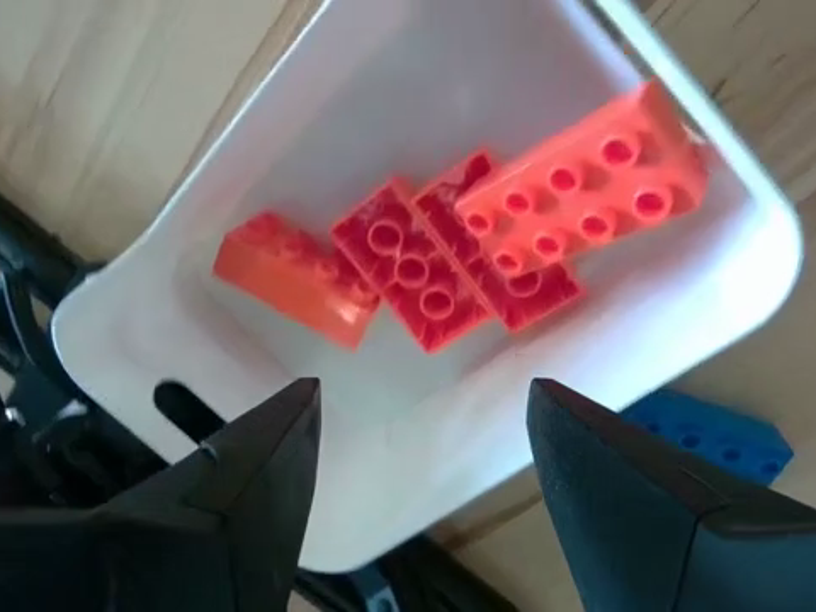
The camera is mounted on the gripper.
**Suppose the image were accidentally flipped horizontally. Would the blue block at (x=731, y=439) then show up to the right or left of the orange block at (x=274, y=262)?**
left

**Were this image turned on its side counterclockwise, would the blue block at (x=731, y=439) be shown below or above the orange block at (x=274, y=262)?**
above

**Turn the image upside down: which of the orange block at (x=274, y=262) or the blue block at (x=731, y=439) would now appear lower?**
the orange block

